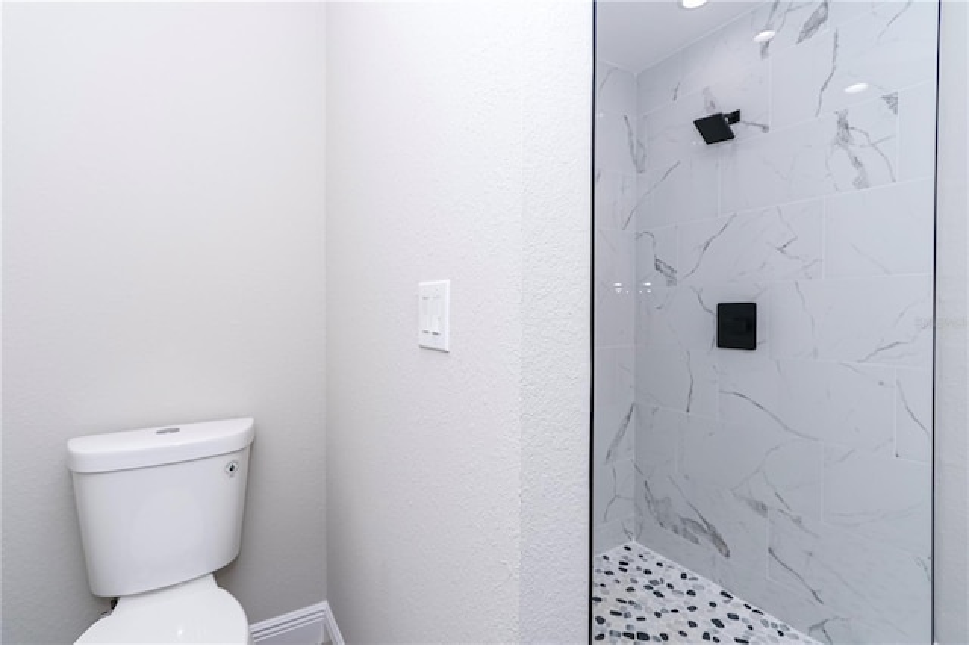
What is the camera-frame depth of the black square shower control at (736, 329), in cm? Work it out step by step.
Edges: (736, 302), (736, 350)
Actual size across the line of sight ≈ 12.6 cm
Size in pixels = 350 − 302 = 48 px
Focal length ≈ 450 px
Depth = focal length × actual size / size in pixels = 450 × 12.6 / 48 = 118.1 cm
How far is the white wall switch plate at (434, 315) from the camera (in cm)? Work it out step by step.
Edges: (434, 280), (433, 350)
Actual size across the line of sight ≈ 12.1 cm
Size in pixels = √((434 − 433)² + (350 − 280)²) = 70 px
Depth = focal length × actual size / size in pixels = 450 × 12.1 / 70 = 77.8 cm
